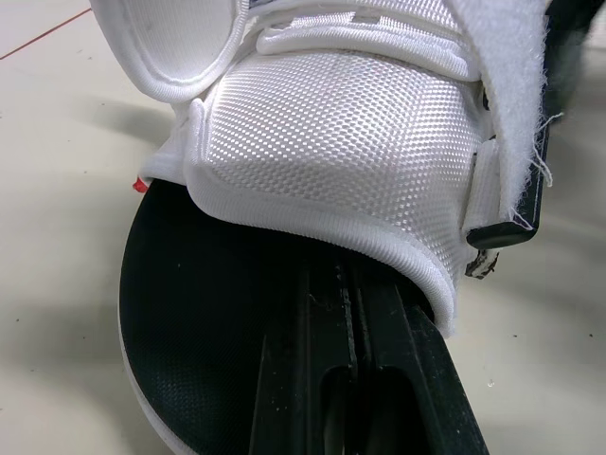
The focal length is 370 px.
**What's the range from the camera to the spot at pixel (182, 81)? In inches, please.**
In this image, the depth of the spot at pixel (182, 81) is roughly 3.6 in.

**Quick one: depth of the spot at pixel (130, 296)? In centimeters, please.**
The distance from the camera to the spot at pixel (130, 296) is 8.9 cm.

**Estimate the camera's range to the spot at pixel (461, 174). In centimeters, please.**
From the lens, the spot at pixel (461, 174) is about 7.6 cm away.

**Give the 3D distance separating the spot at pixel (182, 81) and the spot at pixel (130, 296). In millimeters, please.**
The distance separating the spot at pixel (182, 81) and the spot at pixel (130, 296) is roughly 54 mm.

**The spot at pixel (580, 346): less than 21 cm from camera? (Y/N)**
Y.

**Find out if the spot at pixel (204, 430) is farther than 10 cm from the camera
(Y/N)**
N.

